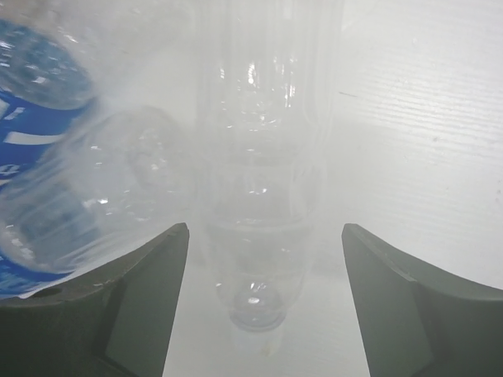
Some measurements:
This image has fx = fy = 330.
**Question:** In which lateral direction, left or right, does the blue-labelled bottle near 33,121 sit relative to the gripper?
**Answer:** left

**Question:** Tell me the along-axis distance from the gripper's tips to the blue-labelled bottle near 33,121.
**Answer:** 5.0 centimeters

